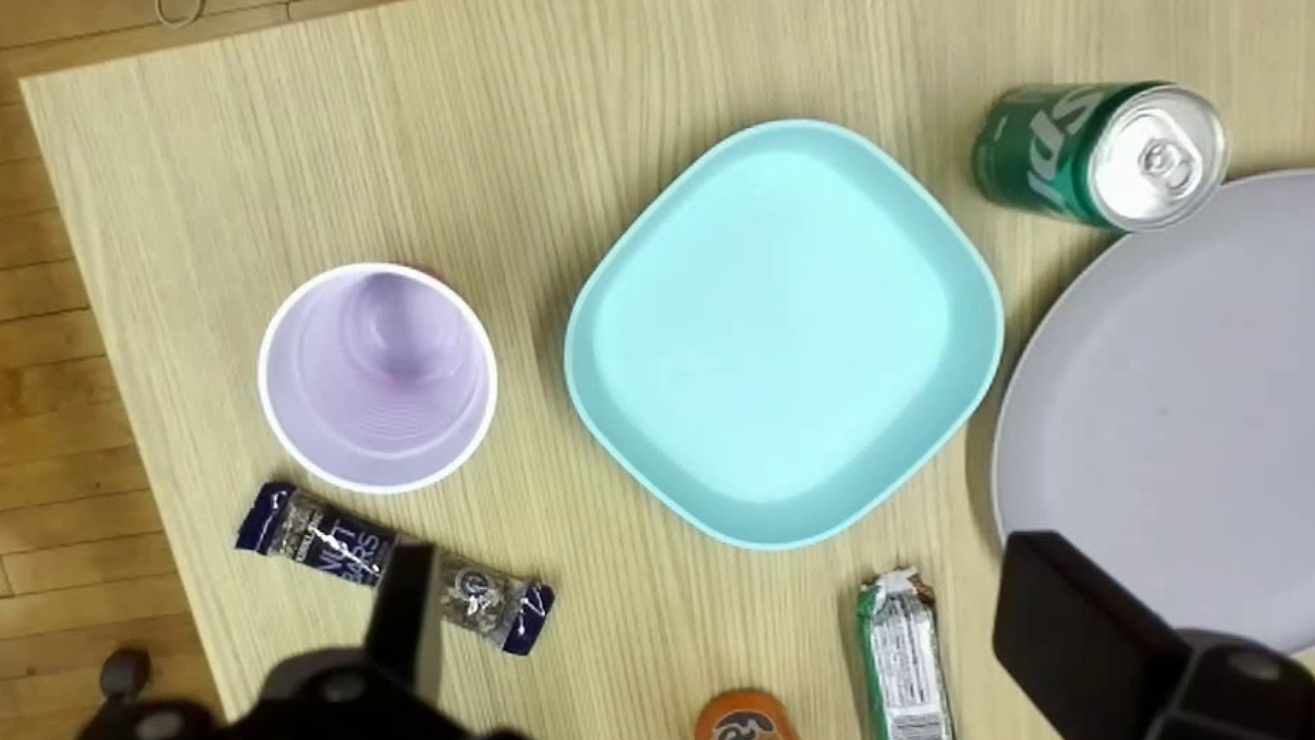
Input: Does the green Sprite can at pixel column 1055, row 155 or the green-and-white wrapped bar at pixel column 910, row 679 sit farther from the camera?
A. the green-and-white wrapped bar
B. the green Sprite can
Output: A. the green-and-white wrapped bar
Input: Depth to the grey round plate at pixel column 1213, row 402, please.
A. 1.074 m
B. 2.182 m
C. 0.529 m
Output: C. 0.529 m
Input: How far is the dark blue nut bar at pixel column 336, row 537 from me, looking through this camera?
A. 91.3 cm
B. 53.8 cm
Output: B. 53.8 cm
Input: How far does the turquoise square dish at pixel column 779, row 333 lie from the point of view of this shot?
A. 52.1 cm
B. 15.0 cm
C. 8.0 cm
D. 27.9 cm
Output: A. 52.1 cm
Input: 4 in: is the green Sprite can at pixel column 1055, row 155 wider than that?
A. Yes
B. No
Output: B. No
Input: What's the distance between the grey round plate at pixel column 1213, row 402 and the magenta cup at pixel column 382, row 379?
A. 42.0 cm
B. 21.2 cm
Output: A. 42.0 cm
